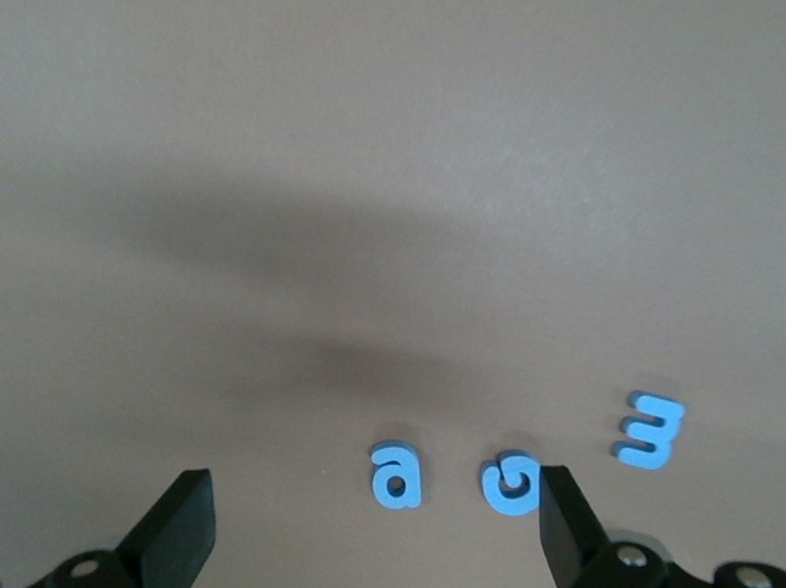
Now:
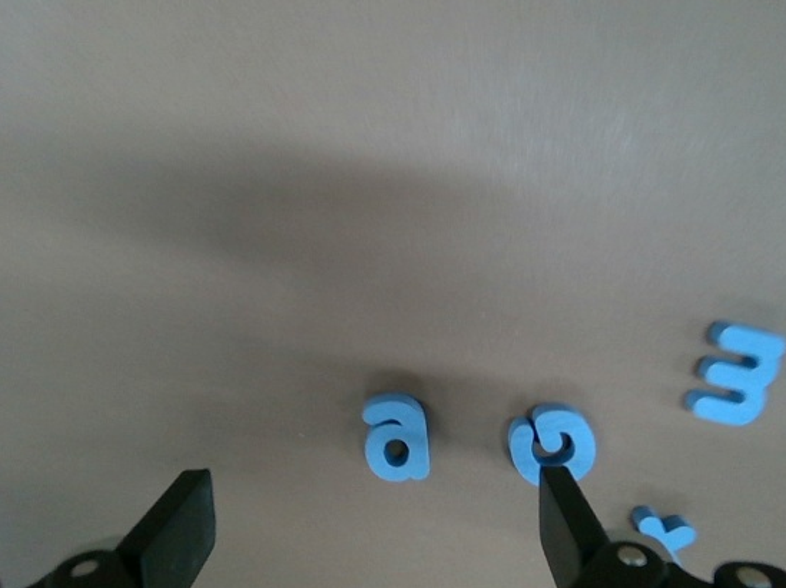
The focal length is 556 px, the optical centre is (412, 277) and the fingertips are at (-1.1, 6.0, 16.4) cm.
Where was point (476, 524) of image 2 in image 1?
[456, 543]
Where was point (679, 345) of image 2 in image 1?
[608, 407]
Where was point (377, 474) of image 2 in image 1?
[380, 502]
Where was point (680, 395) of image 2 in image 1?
[609, 445]
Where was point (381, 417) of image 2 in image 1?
[385, 459]
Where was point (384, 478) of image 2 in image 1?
[386, 506]
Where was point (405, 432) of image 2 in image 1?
[403, 471]
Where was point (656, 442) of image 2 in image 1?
[592, 481]
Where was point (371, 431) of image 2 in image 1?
[377, 469]
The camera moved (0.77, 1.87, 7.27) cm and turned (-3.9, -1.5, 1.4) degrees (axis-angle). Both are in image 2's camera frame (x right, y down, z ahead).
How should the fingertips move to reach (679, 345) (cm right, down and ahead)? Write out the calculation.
Match in image 1: (608, 407)
Lens distortion: small
Without the rotation = (608, 407) rotated by (3.9, 1.5, -1.4) degrees = (624, 364)
Shift in x = 624 - 679 = -55 px
Pixels from centre = 624 - 412 = 212 px
Depth = (focal length × move right - pixels from centre × move ahead) / shift = (556 × 0.77 - 212 × 7.27) / (-55) = (428.12 - 1541.24) / (-55) = -1113.12 / (-55) = 20.2 cm
Right of the camera = (x - centre x) × depth / focal length = (679 - 412) × 20.2 / 556 = 9.7 cm
Down from the camera = (y - centre y) × depth / focal length = (345 - 277) × 20.2 / 556 = 2.5 cm
From the fingertips = (right, down, depth) - fingertips = (9.7, 2.5, 20.2) - (-1.1, 6.0, 16.4) = (10.8, -3.5, 3.8) cm
Between the fingers? no
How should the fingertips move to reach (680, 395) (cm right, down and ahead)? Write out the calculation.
Match in image 1: (609, 445)
Lens distortion: small
Without the rotation = (609, 445) rotated by (3.9, 1.5, -1.4) degrees = (625, 401)
Shift in x = 625 - 680 = -55 px
Pixels from centre = 625 - 412 = 213 px
Depth = (focal length × move right - pixels from centre × move ahead) / shift = (556 × 0.77 - 213 × 7.27) / (-55) = (428.12 - 1548.51) / (-55) = -1120.39 / (-55) = 20.4 cm
Right of the camera = (x - centre x) × depth / focal length = (680 - 412) × 20.4 / 556 = 9.8 cm
Down from the camera = (y - centre y) × depth / focal length = (395 - 277) × 20.4 / 556 = 4.3 cm
From the fingertips = (right, down, depth) - fingertips = (9.8, 4.3, 20.4) - (-1.1, 6.0, 16.4) = (10.9, -1.7, 4.0) cm
Between the fingers? no
